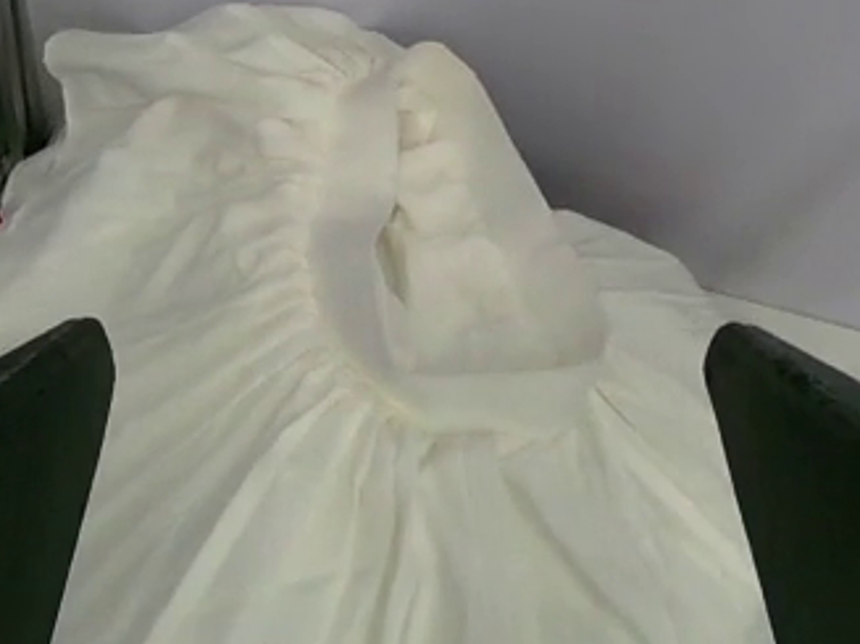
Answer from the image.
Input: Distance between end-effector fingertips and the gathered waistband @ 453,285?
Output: Roughly 13.1 inches.
